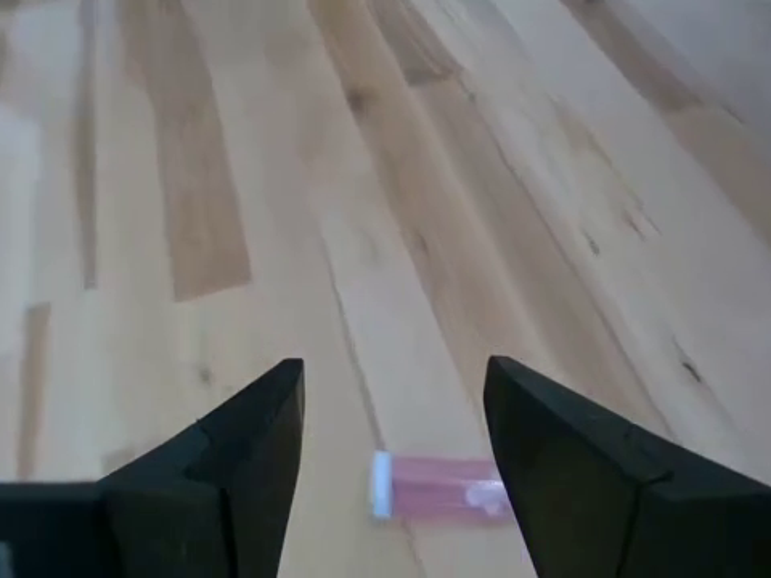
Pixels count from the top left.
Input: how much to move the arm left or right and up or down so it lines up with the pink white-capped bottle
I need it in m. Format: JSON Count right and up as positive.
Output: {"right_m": 0.029, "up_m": -0.101}
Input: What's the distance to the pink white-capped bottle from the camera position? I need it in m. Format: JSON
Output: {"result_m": 0.224}
